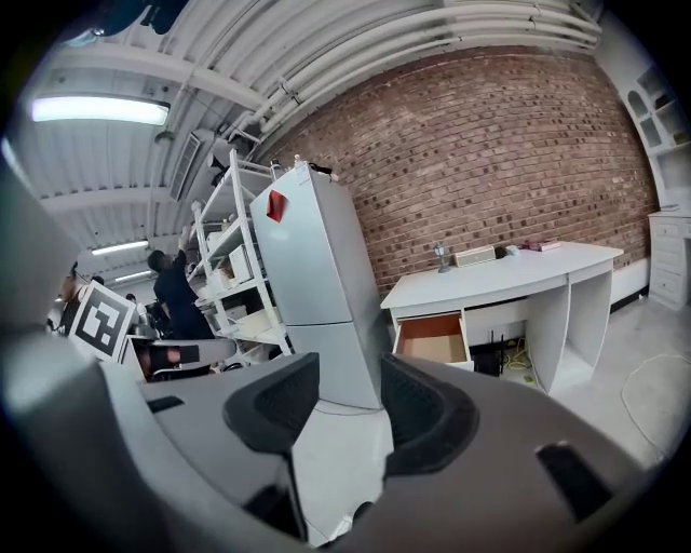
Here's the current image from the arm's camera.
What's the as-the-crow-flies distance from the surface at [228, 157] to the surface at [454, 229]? 246.4 cm
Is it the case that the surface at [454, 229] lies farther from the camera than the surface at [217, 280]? no
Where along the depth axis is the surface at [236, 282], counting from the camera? 123.0 cm
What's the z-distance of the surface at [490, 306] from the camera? 90.7 cm
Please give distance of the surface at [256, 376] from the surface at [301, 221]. 81.4 cm
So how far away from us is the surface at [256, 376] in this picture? 6.8 cm
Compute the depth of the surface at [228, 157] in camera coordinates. 143.3 cm
